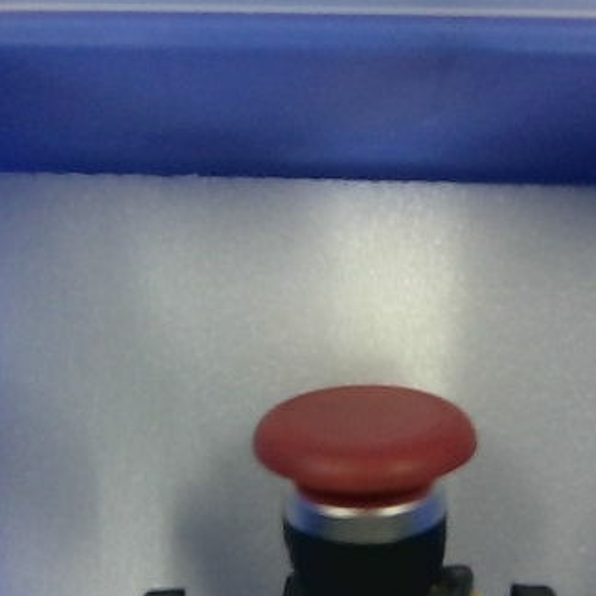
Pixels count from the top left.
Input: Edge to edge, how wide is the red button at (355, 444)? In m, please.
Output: Close to 0.038 m.
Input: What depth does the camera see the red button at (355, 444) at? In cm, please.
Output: About 14.0 cm.
